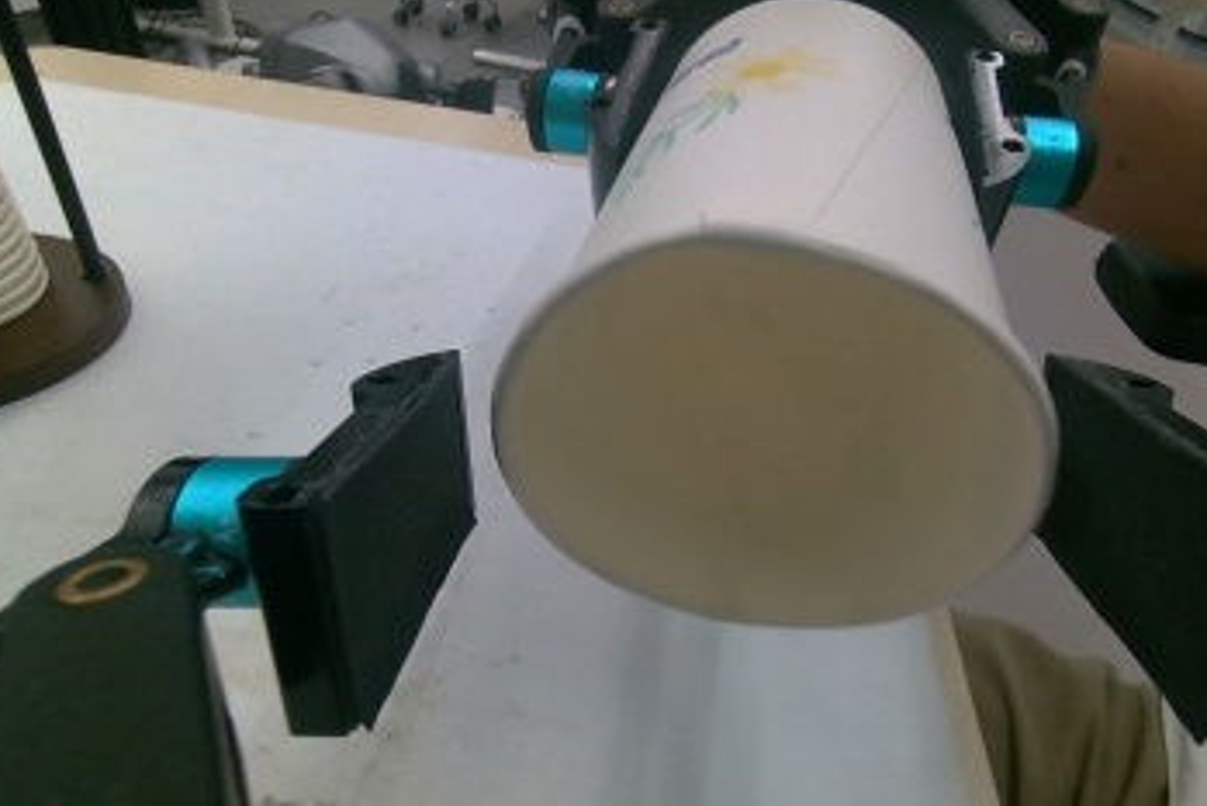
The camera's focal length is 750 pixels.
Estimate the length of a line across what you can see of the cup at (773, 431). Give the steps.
Actual span ≈ 8.1 cm
Opposite edges: (669, 604), (954, 134)
Span in the image = √((954 - 669)² + (604 - 134)²) = 550 px
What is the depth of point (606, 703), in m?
0.195
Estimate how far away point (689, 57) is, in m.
0.127
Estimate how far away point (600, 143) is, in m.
0.126
